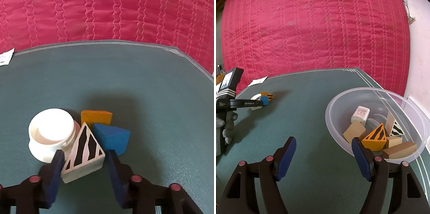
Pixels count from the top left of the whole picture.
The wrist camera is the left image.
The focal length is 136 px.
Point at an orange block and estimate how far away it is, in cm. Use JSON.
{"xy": [96, 117], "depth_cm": 12.9}
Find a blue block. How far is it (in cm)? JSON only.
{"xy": [112, 138], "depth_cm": 11.7}
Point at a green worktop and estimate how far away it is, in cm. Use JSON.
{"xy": [163, 99], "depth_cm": 20.1}
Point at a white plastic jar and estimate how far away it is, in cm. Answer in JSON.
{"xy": [50, 135], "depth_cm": 13.2}
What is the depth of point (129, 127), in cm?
16.6
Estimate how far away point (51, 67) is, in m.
0.28
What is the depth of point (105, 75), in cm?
24.7
